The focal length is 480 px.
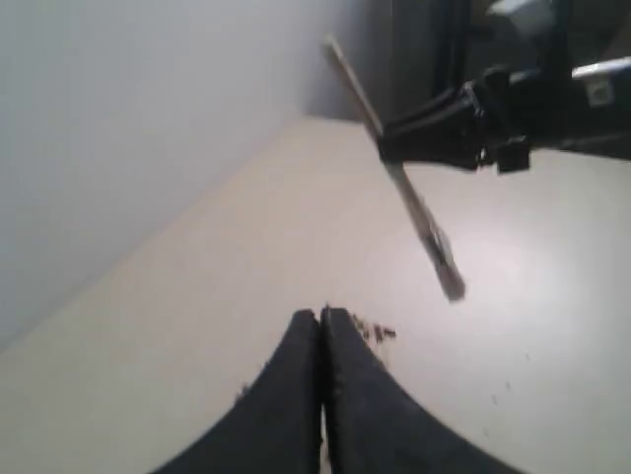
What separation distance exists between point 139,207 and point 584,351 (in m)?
0.579

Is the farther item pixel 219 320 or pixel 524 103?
pixel 219 320

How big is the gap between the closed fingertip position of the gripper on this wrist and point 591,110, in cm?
27.8

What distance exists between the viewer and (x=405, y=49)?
4.657 feet

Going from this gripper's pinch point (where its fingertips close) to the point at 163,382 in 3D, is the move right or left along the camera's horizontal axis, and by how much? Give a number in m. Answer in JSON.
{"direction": "left", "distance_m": 0.166}

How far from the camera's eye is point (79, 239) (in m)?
0.609

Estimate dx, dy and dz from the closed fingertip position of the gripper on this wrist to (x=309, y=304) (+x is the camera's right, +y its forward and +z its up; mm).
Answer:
(-8, 494, -82)

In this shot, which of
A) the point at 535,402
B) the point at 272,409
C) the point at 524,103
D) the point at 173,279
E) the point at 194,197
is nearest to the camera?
the point at 272,409

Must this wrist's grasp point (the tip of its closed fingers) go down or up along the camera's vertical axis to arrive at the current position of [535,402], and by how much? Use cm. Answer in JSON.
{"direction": "down", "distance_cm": 15.3}

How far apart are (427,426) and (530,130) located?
11.76 inches

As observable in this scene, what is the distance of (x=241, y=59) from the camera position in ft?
2.629

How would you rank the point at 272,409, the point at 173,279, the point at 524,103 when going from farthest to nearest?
the point at 173,279
the point at 524,103
the point at 272,409

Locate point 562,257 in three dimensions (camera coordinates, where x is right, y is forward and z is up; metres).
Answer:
(0.332, 0.654, -0.056)

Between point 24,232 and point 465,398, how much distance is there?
0.501 m

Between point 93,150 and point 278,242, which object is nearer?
point 93,150

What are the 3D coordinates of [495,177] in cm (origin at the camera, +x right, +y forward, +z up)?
(31.0, 83.2, 6.4)

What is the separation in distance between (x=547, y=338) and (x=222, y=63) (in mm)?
591

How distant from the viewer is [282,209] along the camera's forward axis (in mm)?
797

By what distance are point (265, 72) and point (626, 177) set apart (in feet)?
2.072

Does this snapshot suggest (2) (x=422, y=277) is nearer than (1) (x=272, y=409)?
No

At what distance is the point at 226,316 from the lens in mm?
608

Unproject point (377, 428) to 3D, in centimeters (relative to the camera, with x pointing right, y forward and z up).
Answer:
(0.9, 6.9, -3.0)

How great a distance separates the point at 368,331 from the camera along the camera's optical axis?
57.2 cm

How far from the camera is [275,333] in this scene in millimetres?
579

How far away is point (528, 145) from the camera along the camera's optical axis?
327 mm

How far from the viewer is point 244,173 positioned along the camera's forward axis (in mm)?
894

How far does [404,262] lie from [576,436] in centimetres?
28.2
